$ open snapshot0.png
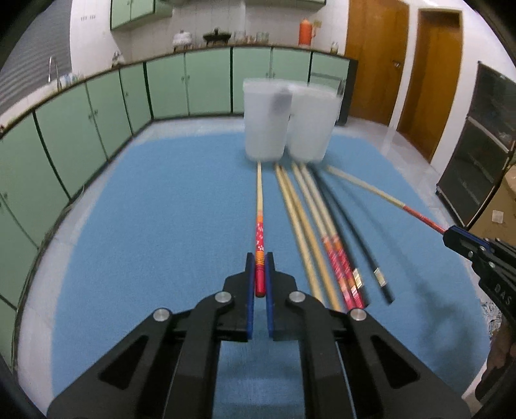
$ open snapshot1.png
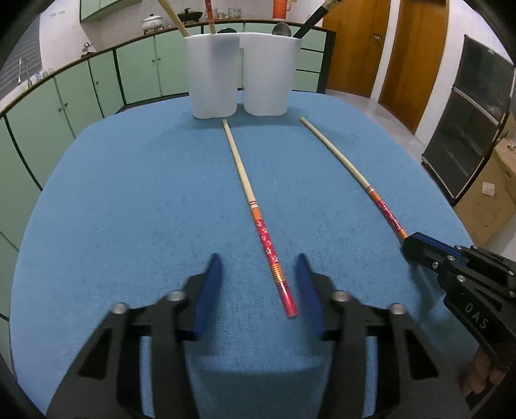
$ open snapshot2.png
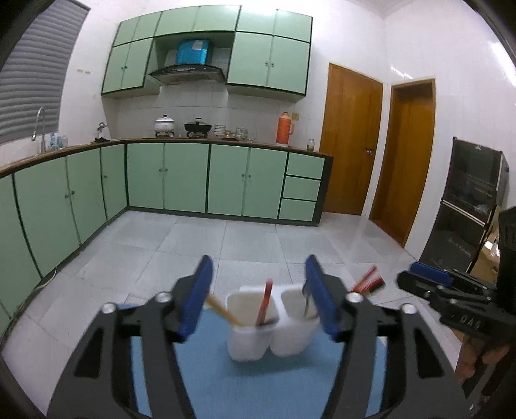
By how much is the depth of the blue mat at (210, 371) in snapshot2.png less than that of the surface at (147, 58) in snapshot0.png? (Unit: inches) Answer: 43.3 inches
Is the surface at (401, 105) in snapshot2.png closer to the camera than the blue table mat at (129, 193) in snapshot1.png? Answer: No
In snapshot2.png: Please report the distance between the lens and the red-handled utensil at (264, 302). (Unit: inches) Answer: 7.1 inches
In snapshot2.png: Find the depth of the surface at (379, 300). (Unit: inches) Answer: 43.2 inches
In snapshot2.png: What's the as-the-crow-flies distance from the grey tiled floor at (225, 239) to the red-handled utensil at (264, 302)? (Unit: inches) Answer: 60.4 inches
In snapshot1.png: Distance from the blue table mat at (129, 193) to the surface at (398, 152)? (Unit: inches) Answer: 14.0 inches
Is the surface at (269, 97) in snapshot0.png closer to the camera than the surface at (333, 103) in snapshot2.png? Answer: Yes
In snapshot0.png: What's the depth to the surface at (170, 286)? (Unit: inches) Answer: 6.6 inches
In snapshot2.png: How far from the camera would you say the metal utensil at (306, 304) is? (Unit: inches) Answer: 11.4 inches
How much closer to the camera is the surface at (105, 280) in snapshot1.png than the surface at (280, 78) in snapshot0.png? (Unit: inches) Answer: 57.9 inches
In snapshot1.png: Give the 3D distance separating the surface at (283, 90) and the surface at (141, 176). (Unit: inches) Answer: 8.4 inches
